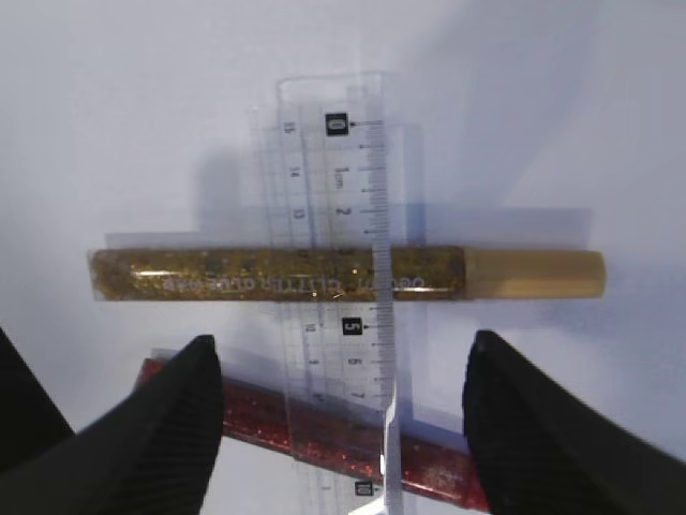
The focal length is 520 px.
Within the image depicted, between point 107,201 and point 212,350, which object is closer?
point 212,350

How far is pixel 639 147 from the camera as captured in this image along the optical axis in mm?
124

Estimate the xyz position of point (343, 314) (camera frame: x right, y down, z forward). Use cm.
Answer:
(0.0, 2.0, 13.3)

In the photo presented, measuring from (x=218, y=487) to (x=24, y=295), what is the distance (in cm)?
8.4

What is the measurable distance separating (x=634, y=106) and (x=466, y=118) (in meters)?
0.037

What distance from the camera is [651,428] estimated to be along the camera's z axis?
147 millimetres

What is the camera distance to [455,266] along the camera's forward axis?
128 mm

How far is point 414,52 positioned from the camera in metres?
0.123

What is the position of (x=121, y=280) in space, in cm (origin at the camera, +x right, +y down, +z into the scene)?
(-5.8, 1.1, 13.8)

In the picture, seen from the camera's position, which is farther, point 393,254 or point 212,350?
point 393,254

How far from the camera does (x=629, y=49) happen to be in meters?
0.118

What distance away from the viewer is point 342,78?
4.98 inches

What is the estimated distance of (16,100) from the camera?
13.8 centimetres

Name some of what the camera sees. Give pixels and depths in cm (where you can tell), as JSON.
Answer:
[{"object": "counter", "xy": [130, 129], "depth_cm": 13.6}, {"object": "gold glue stick", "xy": [323, 274], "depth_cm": 13.1}, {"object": "clear ruler", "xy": [341, 291]}, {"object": "red glue stick", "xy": [323, 435], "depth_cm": 14.6}]

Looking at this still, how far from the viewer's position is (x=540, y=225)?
0.132 m

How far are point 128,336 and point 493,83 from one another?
12.3 centimetres

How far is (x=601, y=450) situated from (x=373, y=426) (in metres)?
0.081

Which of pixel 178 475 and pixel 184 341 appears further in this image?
pixel 184 341
